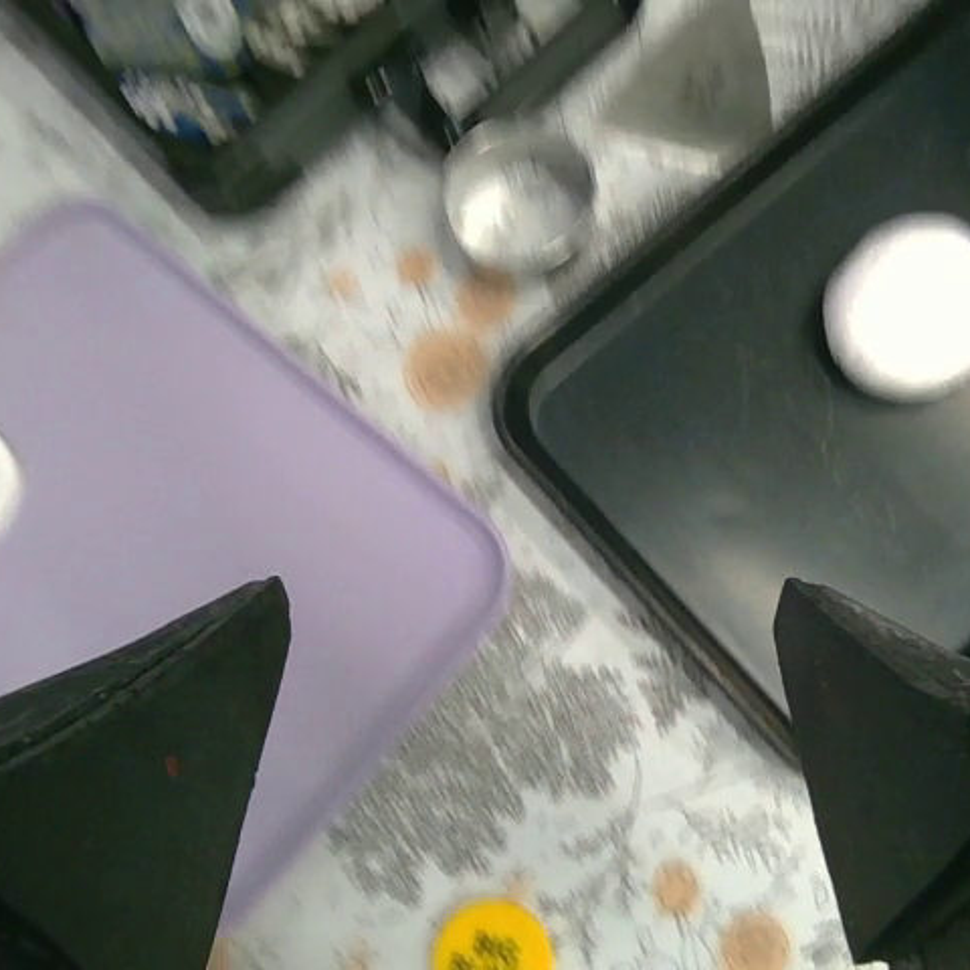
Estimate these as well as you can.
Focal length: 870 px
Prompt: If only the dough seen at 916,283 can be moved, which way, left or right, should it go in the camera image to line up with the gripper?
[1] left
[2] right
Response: 1

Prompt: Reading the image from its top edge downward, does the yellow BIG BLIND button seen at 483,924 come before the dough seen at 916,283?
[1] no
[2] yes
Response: 1

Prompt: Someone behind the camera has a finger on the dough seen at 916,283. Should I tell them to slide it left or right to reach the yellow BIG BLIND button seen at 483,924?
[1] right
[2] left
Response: 2

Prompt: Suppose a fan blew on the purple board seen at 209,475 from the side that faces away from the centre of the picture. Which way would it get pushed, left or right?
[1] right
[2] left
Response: 1

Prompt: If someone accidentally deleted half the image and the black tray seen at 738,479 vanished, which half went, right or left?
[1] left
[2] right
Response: 2

